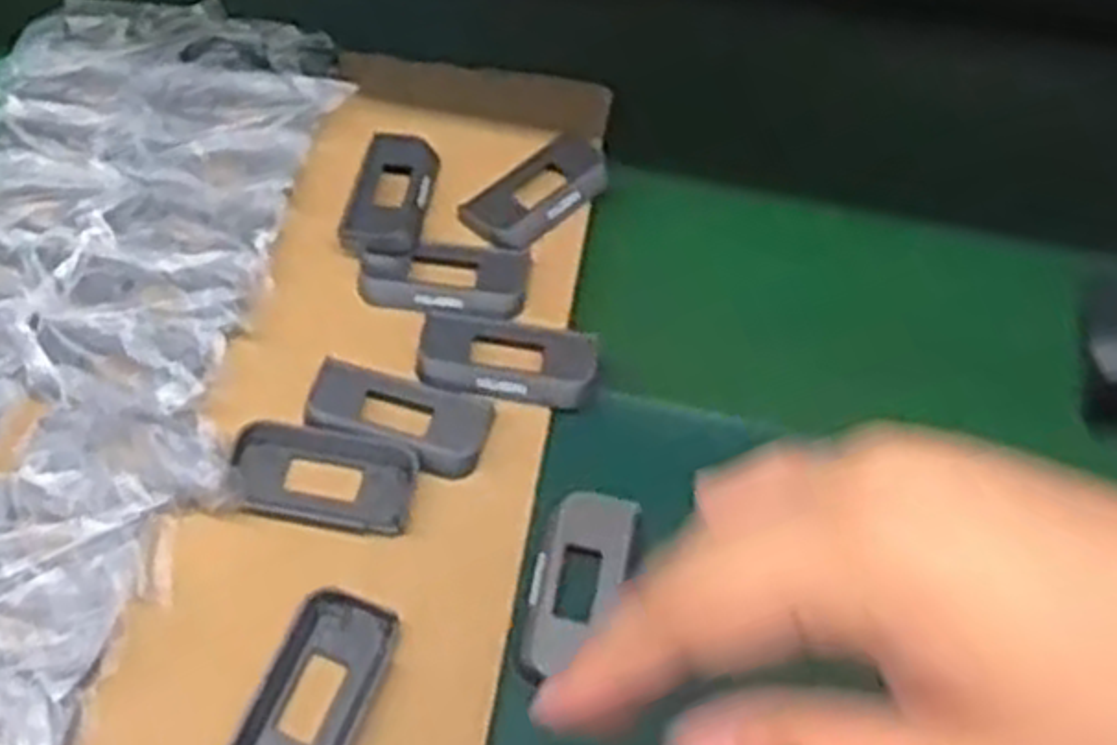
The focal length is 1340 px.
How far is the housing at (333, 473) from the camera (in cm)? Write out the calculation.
Edges: (230, 462), (414, 495)
Real size ≈ 7.5 cm
Size in the image = √((414 − 230)² + (495 − 462)²) = 187 px
Depth = focal length × real size / size in the image = 1340 × 7.5 / 187 = 53.7 cm
